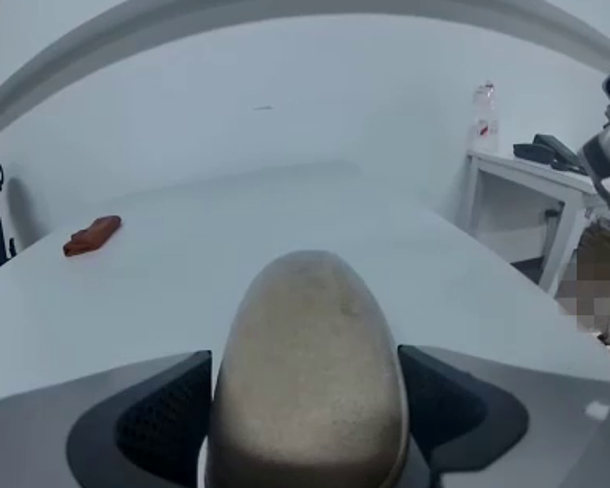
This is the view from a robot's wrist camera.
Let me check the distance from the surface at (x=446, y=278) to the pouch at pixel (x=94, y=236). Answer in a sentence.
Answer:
I'd say 22.2 inches.
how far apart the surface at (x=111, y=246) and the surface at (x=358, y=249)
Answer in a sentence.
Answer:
My estimate is 16.9 inches.
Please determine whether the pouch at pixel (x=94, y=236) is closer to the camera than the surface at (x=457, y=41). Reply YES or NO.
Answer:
YES
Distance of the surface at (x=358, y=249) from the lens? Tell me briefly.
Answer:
Maybe 10.3 inches.
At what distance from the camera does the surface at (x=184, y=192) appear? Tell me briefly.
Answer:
Somewhere near 27.9 inches.
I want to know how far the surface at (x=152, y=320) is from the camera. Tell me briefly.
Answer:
Depth: 7.6 inches.
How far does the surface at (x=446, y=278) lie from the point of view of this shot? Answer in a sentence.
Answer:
It's roughly 7.7 inches from the lens.
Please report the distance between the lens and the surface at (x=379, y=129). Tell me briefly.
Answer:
33.9 inches from the camera.
